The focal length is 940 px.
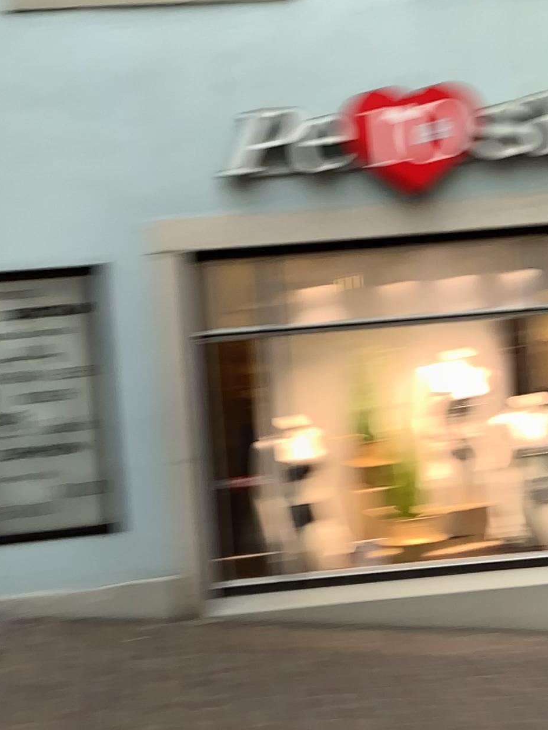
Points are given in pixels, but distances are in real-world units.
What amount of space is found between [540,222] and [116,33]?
230cm

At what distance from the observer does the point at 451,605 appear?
488cm

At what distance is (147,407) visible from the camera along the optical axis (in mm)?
4670

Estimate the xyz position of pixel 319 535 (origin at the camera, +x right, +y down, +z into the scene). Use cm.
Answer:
(24, 89, 495)

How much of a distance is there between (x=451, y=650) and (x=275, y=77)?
287 cm

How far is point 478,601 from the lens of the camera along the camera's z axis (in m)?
4.91

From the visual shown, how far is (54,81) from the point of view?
4.53m

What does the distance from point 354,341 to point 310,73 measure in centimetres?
138

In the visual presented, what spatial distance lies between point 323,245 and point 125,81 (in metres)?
1.27

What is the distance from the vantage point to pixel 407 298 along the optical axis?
4.90 meters

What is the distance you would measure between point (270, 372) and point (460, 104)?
1.64 meters

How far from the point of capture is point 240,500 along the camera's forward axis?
477 centimetres

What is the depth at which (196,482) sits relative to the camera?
4.71 m

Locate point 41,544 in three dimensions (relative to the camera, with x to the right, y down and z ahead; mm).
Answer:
(-1150, 890, 4615)

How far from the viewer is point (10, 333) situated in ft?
15.0

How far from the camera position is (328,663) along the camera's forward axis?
4.18 meters

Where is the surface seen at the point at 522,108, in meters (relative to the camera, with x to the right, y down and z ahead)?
(1.21, -1.25, 4.64)

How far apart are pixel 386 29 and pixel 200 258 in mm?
1454
